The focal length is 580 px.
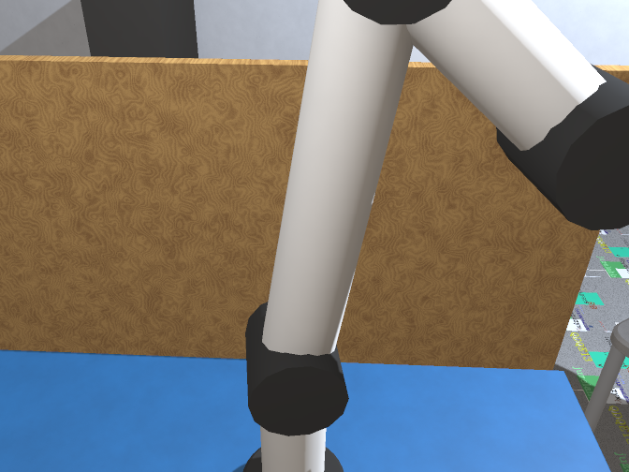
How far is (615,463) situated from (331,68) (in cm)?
140.7

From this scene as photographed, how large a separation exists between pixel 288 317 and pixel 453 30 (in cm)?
23.5

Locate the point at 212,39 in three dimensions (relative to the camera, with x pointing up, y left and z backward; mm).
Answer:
(852, 442, -2496)

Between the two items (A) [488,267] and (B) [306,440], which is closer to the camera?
(B) [306,440]

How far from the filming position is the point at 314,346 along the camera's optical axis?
459 millimetres

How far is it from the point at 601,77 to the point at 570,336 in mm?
1582

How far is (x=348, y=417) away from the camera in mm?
706

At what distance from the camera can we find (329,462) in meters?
0.612

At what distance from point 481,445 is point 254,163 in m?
0.422

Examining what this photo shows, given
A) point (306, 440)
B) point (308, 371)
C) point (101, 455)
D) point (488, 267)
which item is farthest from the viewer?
point (488, 267)

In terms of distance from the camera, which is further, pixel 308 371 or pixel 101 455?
pixel 101 455

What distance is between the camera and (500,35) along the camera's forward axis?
32.5 cm

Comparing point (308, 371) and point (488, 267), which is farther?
point (488, 267)

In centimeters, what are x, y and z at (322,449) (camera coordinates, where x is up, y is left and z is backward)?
(-20.3, -0.7, -55.0)

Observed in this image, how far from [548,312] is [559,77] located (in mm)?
525

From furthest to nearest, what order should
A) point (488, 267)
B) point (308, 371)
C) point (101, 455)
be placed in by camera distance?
point (488, 267) > point (101, 455) > point (308, 371)

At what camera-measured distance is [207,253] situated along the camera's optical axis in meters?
0.749

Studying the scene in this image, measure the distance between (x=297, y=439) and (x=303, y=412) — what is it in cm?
5.3

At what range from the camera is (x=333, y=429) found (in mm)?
690

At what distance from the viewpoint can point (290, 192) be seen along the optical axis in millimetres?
407

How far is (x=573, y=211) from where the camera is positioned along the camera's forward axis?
35.2 cm

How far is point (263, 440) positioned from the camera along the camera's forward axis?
543 mm

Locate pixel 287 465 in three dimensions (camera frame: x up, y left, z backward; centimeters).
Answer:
(-21.3, 2.5, -53.5)
